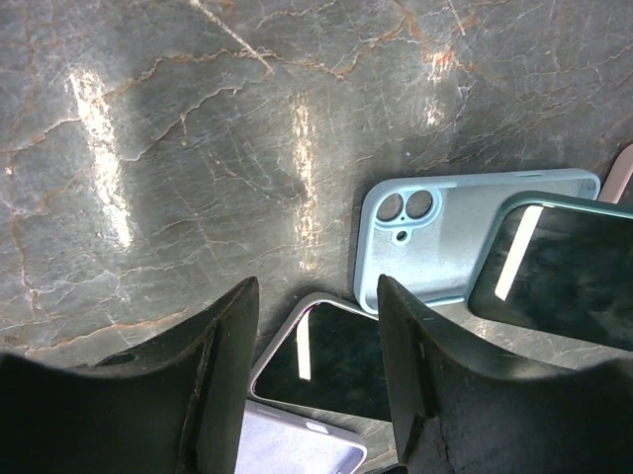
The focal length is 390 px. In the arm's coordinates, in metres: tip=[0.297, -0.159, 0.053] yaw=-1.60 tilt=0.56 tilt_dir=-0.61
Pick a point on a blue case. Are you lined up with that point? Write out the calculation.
Blue case: at (429, 252)
Going straight down, the gripper lands at: (287, 241)
Offset right in the image ≈ 0.082 m
Offset up in the image ≈ -0.019 m
Image right, in the arm's axes = (cos(yaw), sin(yaw)) = (cos(-1.60), sin(-1.60)) = (-0.029, -1.000)
Image up, in the arm's axes = (-sin(yaw), cos(yaw)) = (1.000, -0.029)
Move = offset right × image right + offset up × image up = 0.082 × (-0.029, -1.000) + (-0.019) × (1.000, -0.029) = (-0.021, -0.081) m
New position = tip + move = (0.297, -0.159) + (-0.021, -0.081) = (0.276, -0.240) m
Length of the move = √((-0.021)² + (-0.081)²) = 0.084 m
Lined up (within 0.02 m)? 0.084 ≥ 0.02, so no
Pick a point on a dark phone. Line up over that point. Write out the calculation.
Dark phone: at (326, 367)
Going straight down, the gripper lands at: (287, 241)
Offset right in the image ≈ 0.018 m
Offset up in the image ≈ -0.079 m
Image right, in the arm's axes = (cos(yaw), sin(yaw)) = (cos(-1.60), sin(-1.60)) = (-0.029, -1.000)
Image up, in the arm's axes = (-sin(yaw), cos(yaw)) = (1.000, -0.029)
Move = offset right × image right + offset up × image up = 0.018 × (-0.029, -1.000) + (-0.079) × (1.000, -0.029) = (-0.080, -0.016) m
New position = tip + move = (0.297, -0.159) + (-0.080, -0.016) = (0.217, -0.175) m
Length of the move = √((-0.080)² + (-0.016)²) = 0.082 m
Lined up before the move (within 0.02 m)? 0.082 ≥ 0.02, so no
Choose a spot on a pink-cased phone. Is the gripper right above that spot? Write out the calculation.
Pink-cased phone: at (618, 178)
Going straight down, the gripper lands at: (287, 241)
Offset right in the image ≈ 0.210 m
Offset up in the image ≈ 0.014 m
Image right, in the arm's axes = (cos(yaw), sin(yaw)) = (cos(-1.60), sin(-1.60)) = (-0.029, -1.000)
Image up, in the arm's axes = (-sin(yaw), cos(yaw)) = (1.000, -0.029)
Move = offset right × image right + offset up × image up = 0.210 × (-0.029, -1.000) + 0.014 × (1.000, -0.029) = (0.008, -0.210) m
New position = tip + move = (0.297, -0.159) + (0.008, -0.210) = (0.305, -0.369) m
Length of the move = √(0.008² + (-0.210)²) = 0.210 m
Lined up (within 0.02 m)? 0.210 ≥ 0.02, so no
